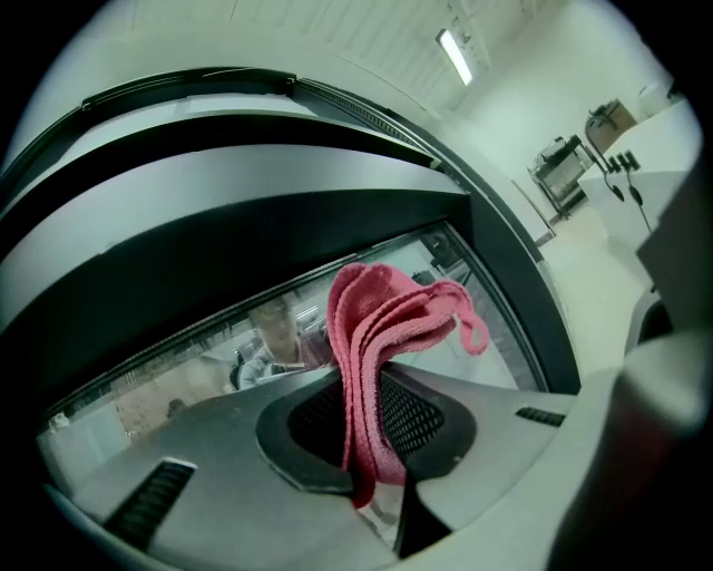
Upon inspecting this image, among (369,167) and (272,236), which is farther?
(369,167)

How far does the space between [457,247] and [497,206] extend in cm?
12.2

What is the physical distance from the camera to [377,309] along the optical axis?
10.1 centimetres

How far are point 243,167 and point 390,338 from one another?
12.1 cm

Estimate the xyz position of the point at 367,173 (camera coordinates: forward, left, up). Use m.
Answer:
(0.109, -0.007, 0.078)

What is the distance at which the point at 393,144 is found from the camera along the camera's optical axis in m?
0.18

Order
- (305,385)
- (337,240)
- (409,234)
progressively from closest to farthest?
(305,385)
(337,240)
(409,234)

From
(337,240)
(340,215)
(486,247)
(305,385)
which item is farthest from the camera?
(486,247)

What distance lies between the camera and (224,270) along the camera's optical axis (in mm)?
74

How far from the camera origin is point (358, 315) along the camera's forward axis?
0.343 ft

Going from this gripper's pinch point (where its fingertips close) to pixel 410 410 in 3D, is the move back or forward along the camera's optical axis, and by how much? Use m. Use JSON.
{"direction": "back", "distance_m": 0.041}

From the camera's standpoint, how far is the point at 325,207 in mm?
89

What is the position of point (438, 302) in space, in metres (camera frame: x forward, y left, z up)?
(0.106, -0.054, -0.014)

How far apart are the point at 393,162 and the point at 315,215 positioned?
5.02 inches

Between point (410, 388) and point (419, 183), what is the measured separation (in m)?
0.17

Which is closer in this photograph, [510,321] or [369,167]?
[369,167]

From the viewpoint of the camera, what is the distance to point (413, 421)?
66 millimetres

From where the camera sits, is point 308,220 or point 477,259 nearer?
point 308,220

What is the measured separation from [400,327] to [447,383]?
0.135ft

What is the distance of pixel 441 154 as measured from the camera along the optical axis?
11.58 inches

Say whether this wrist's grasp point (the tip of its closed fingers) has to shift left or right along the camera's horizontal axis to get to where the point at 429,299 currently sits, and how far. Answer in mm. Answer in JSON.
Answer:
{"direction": "right", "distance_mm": 40}

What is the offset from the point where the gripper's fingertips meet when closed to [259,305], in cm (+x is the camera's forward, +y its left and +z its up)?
(2.1, 9.2, 3.4)

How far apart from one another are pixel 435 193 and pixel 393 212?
0.07 m

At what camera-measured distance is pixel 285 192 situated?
0.214 ft

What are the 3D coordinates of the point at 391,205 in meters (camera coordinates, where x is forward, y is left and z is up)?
(0.135, -0.029, 0.065)

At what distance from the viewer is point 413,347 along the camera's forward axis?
10.3 centimetres

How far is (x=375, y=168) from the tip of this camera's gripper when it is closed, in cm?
14.6
